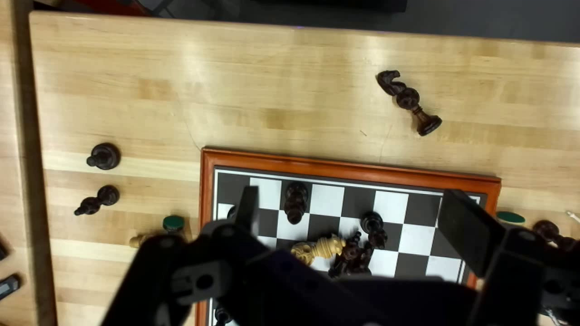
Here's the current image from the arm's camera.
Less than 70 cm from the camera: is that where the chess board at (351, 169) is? Yes
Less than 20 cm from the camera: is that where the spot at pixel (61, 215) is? No
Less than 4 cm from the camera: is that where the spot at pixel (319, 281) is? No
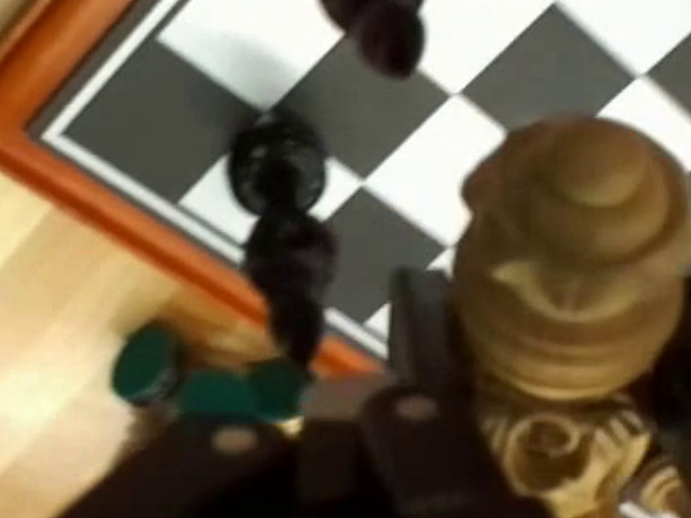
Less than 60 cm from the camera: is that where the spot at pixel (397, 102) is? Yes
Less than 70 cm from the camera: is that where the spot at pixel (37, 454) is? Yes
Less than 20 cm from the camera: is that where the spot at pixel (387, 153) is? No
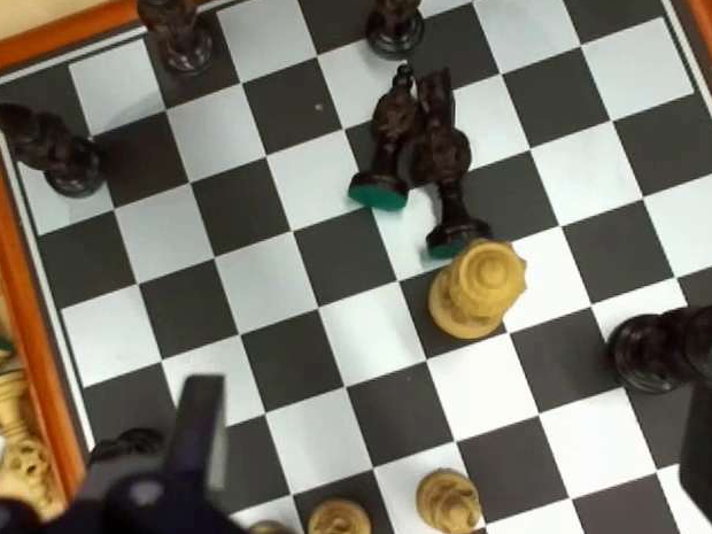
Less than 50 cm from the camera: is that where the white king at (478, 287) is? Yes
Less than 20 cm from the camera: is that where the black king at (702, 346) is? No
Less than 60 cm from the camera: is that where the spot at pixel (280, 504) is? Yes
